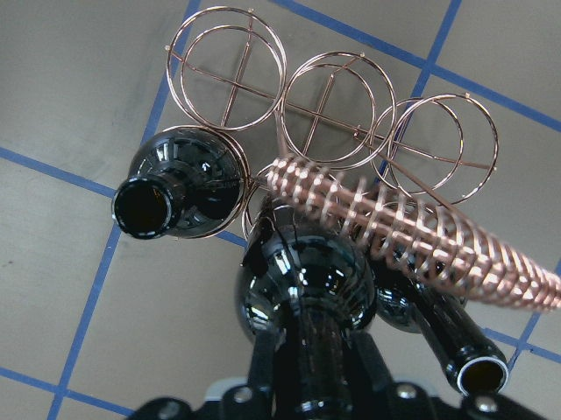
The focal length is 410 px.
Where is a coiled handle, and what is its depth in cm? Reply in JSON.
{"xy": [427, 241], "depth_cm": 10.4}
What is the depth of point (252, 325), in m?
0.19
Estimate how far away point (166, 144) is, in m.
0.24
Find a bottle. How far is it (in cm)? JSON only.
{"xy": [184, 188], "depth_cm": 18.7}
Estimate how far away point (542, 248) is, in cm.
44.7
